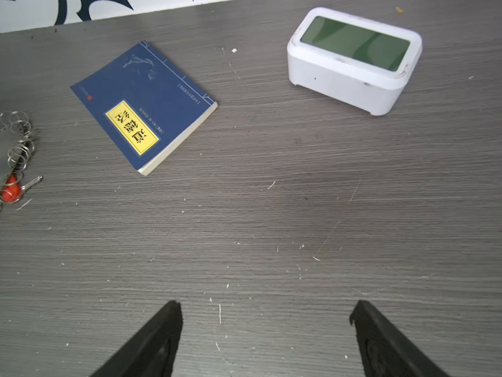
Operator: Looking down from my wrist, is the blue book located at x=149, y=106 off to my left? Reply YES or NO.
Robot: YES
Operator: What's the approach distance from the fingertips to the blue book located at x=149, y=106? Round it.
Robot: 25 centimetres
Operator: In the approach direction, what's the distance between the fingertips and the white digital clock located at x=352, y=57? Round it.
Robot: 20 centimetres
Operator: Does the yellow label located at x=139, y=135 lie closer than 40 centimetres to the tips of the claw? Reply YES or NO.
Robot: YES
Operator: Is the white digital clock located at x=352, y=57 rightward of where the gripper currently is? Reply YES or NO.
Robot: YES
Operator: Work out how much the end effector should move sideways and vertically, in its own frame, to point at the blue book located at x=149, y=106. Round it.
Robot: left: 16 centimetres, up: 5 centimetres
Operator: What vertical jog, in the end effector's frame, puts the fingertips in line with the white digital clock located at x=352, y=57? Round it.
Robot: up: 11 centimetres
